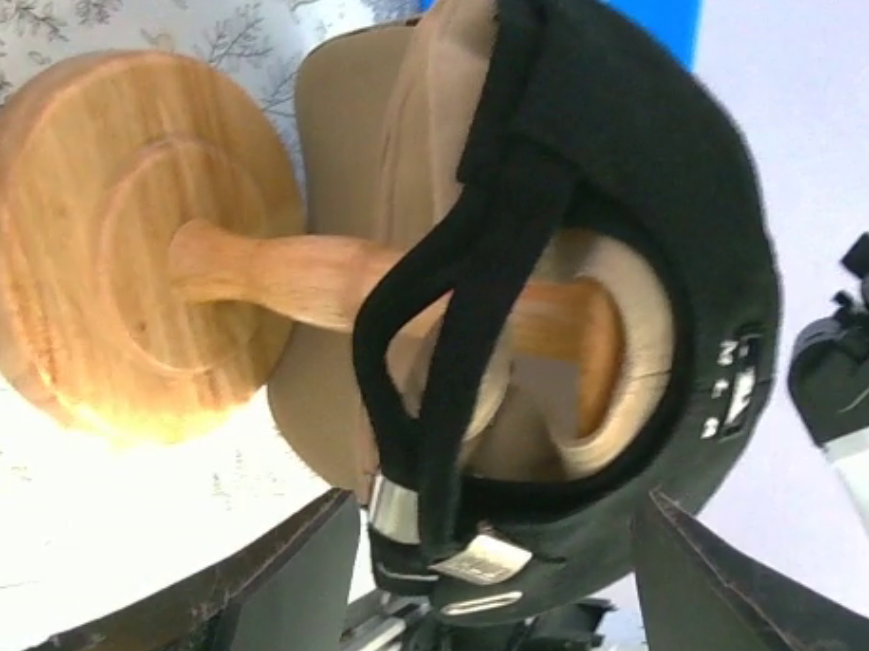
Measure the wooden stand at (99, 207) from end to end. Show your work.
Physical span: about 14.8 cm
Opposite edges: (6, 108), (263, 382)
Span in the image = sqrt((263 - 6)^2 + (382 - 108)^2) = 376 px
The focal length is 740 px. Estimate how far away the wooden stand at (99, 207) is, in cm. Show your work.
Depth = focal length * physical span / span in the image = 740 * 14.8 / 376 = 29.1 cm
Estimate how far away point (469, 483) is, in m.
0.193
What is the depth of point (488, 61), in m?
0.181
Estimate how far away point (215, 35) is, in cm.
31.6
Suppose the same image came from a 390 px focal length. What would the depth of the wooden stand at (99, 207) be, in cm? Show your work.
Depth = focal length * physical span / span in the image = 390 * 14.8 / 376 = 15.4 cm
